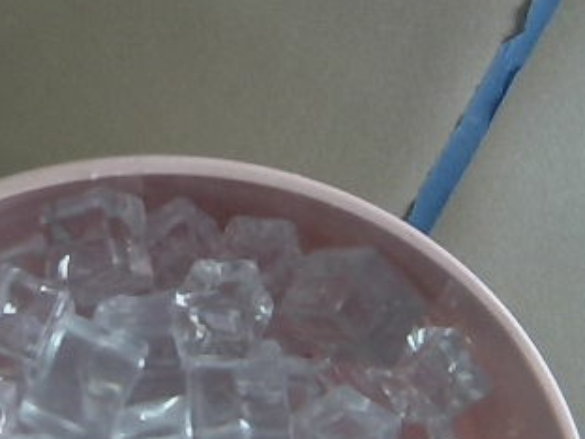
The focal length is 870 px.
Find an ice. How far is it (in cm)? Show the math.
Position in the image: (90, 366)
Endpoints: (58, 436), (106, 330)
Size in the image = sqrt((106 - 58)^2 + (436 - 330)^2) = 116 px
True size ≈ 2.9 cm
Depth = focal length * true size / size in the image = 870 * 2.9 / 116 = 21.8 cm
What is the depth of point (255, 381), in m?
0.214
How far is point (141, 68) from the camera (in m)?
0.267
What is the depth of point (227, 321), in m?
0.211
